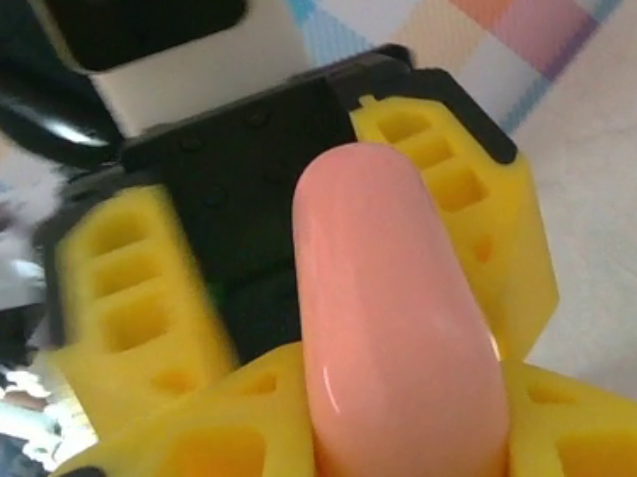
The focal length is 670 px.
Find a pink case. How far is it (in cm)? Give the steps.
Position in the image: (387, 312)
Edges: (304, 355), (494, 339)
Apparent size = sqrt((494 - 304)^2 + (355 - 339)^2) = 191 px
Real size ≈ 2.1 cm
Distance from the camera = focal length * real size / apparent size = 670 * 2.1 / 191 = 7.4 cm
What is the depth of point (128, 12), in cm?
14.0
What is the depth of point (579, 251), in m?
0.564
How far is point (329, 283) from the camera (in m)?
0.078
